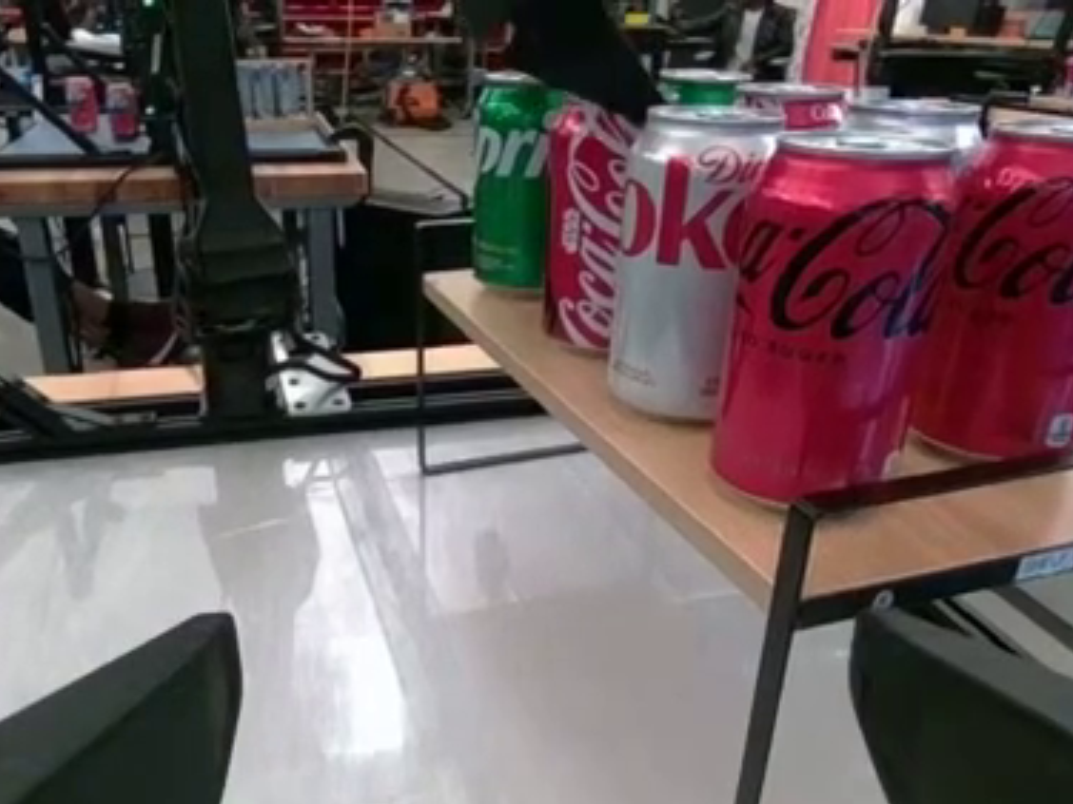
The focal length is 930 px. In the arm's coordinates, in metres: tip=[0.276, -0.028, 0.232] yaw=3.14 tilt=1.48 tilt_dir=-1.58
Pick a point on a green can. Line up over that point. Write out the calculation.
Green can: pixel (697, 86)
Going straight down, the gripper lands: below the picture
Error right in the picture: about 0.094 m
Error up in the picture: about 0.361 m
Picture right, in the arm's axes = (cos(yaw), sin(yaw)) = (cos(3.14), sin(3.14)) = (-1.000, 0.002)
Picture up, in the arm's axes = (-sin(yaw), cos(yaw)) = (-0.002, -1.000)
Move = error right * picture right + error up * picture up = 0.094 * (-1.000, 0.002) + 0.361 * (-0.002, -1.000) = (-0.095, -0.361) m
New position = tip + move = (0.276, -0.028) + (-0.095, -0.361) = (0.181, -0.389) m
Length of the move = sqrt((-0.095)^2 + (-0.361)^2) = 0.373 m
Lined up before moving (within 0.02 m)? 0.373 >= 0.02, so no
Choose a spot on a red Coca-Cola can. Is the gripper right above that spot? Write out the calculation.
Red Coca-Cola can: pixel (843, 229)
Going straight down, the gripper lands: below the picture
Error right in the picture: about 0.104 m
Error up in the picture: about 0.195 m
Picture right, in the arm's axes = (cos(yaw), sin(yaw)) = (cos(3.14), sin(3.14)) = (-1.000, 0.002)
Picture up, in the arm's axes = (-sin(yaw), cos(yaw)) = (-0.002, -1.000)
Move = error right * picture right + error up * picture up = 0.104 * (-1.000, 0.002) + 0.195 * (-0.002, -1.000) = (-0.104, -0.195) m
New position = tip + move = (0.276, -0.028) + (-0.104, -0.195) = (0.172, -0.223) m
Length of the move = sqrt((-0.104)^2 + (-0.195)^2) = 0.221 m
Lined up (within 0.02 m)? 0.221 >= 0.02, so no
